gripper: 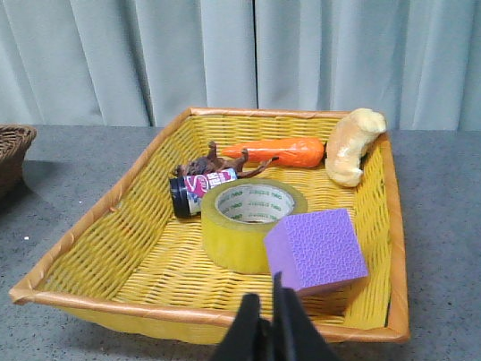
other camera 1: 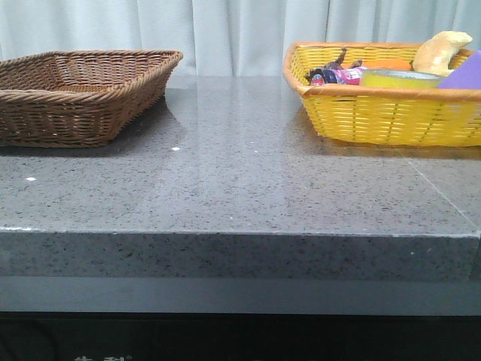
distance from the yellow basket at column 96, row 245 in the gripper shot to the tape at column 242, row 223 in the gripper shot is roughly 13.8 cm
